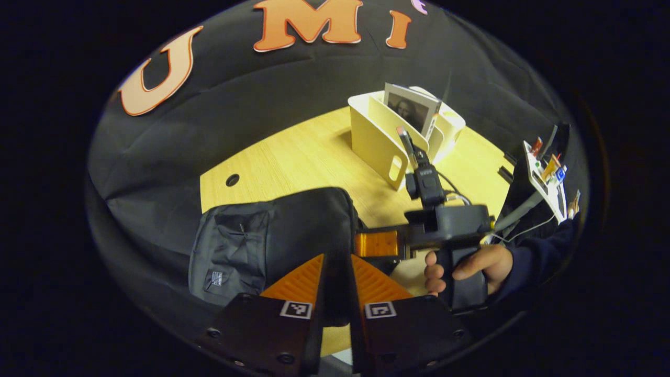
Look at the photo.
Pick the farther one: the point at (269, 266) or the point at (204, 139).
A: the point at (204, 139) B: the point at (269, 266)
A
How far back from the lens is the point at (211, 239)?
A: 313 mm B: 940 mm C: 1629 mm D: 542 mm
A
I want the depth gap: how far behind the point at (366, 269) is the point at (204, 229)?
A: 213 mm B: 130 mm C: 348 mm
A
